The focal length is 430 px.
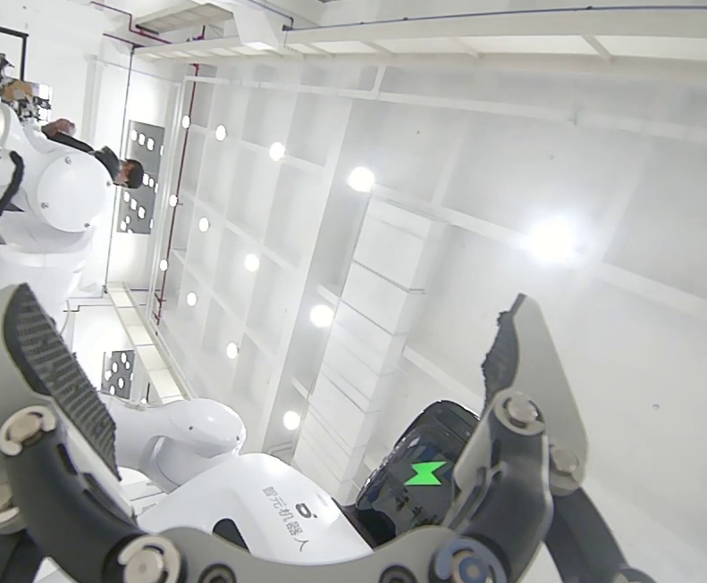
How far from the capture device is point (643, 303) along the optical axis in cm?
414.0

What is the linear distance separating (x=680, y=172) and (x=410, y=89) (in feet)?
10.024

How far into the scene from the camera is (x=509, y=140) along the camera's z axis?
4794mm

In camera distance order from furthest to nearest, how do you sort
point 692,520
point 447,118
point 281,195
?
point 281,195 → point 447,118 → point 692,520

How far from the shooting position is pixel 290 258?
6.603m

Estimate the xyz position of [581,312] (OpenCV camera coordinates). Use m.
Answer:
(2.264, 0.204, 4.466)

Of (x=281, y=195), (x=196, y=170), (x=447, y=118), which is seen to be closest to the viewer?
(x=447, y=118)

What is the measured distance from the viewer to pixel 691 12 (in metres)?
3.295

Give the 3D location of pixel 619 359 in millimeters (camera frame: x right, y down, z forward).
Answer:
(2539, 648, 4286)

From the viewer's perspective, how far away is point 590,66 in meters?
4.296

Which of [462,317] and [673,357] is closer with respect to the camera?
[673,357]

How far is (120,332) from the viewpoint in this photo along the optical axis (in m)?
7.772

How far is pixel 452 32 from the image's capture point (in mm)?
4357

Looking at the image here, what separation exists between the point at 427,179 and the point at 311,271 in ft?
6.629

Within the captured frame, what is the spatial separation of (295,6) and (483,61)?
2976 mm

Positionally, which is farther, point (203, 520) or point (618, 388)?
point (618, 388)

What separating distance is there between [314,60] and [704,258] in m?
5.392

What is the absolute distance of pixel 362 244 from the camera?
5756 millimetres

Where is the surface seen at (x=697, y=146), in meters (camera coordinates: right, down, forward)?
(2.967, -1.249, 3.822)

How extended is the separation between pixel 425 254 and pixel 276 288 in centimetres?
267.0

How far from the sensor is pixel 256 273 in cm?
702.0

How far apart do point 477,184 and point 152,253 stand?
6621 millimetres

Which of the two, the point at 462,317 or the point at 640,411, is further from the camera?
the point at 462,317
